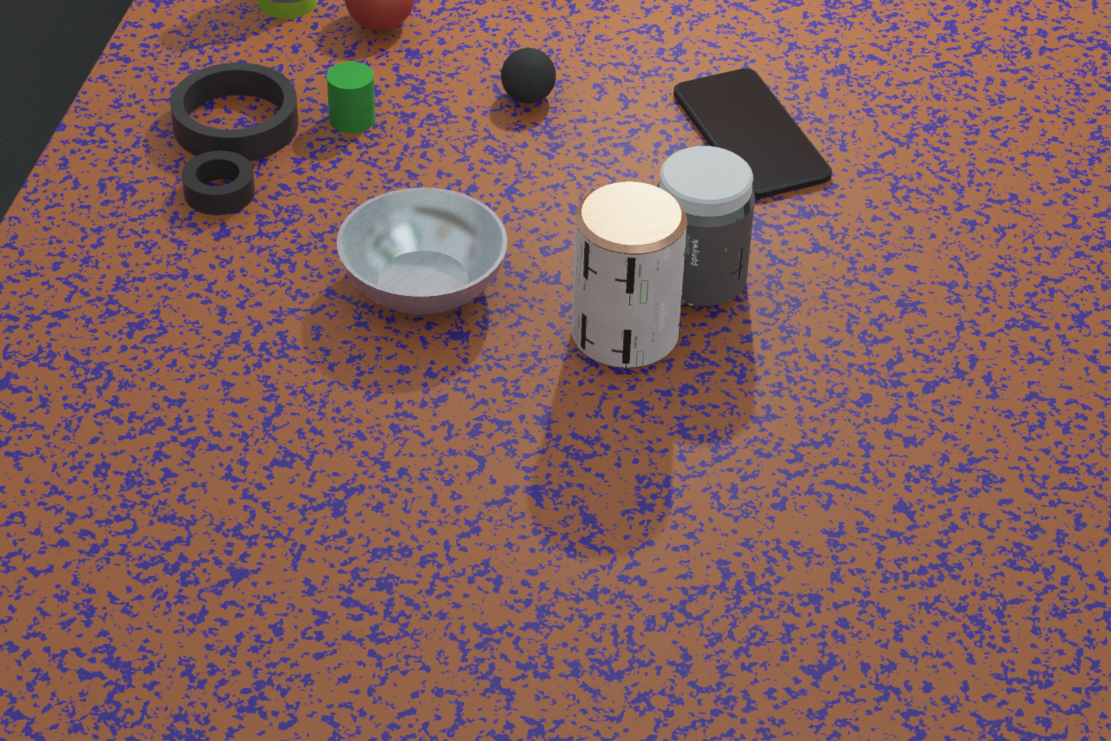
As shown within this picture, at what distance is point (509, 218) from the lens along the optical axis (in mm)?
1730

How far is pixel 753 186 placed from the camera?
1749 millimetres

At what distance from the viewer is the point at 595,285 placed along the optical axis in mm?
1567

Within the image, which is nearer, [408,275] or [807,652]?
[807,652]

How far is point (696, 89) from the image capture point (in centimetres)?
183.7

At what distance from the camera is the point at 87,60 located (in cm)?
340.9

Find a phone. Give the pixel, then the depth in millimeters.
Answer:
[753,130], 1800 millimeters

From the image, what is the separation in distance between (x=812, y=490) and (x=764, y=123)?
1.256 ft

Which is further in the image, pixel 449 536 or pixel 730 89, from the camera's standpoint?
pixel 730 89

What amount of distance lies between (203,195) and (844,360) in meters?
0.478

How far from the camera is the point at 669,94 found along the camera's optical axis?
1.846m

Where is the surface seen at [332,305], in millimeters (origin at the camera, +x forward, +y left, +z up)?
(1655, 156, 45)

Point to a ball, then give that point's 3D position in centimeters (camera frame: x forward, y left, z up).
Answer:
(528, 75), at (180.2, 2.1, 22.5)

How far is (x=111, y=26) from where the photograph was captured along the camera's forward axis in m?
3.472

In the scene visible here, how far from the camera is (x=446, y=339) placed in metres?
1.631

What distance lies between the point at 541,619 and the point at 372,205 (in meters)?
0.376

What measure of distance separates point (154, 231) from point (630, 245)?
0.380 meters

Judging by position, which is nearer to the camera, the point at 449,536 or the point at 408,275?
the point at 449,536

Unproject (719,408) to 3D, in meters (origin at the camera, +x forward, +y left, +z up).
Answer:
(1.587, -0.110, -0.025)
